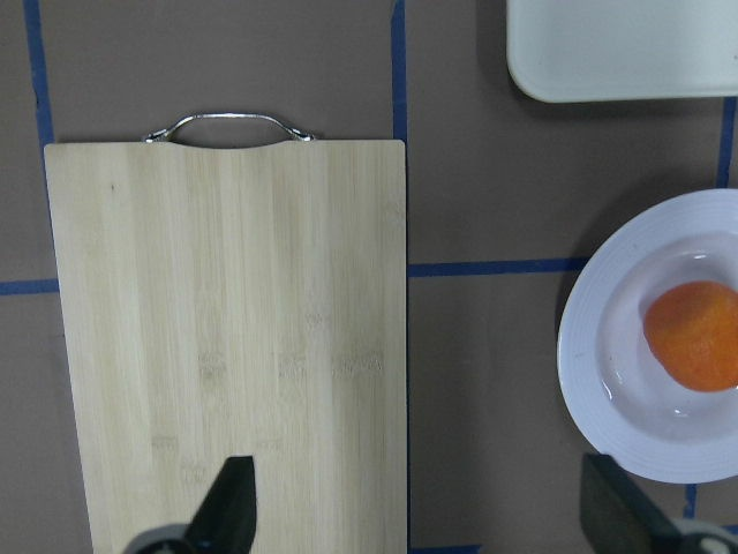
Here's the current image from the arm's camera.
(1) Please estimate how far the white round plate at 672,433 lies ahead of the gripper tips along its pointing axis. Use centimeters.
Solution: Approx. 24.3 centimeters.
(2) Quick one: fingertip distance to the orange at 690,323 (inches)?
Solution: Approximately 11.4 inches.
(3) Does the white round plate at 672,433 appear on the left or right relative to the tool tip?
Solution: Right, judging by the image.
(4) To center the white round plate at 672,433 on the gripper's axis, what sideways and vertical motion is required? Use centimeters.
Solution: You'd move 21.6 centimeters to the right and 8.9 centimeters down.
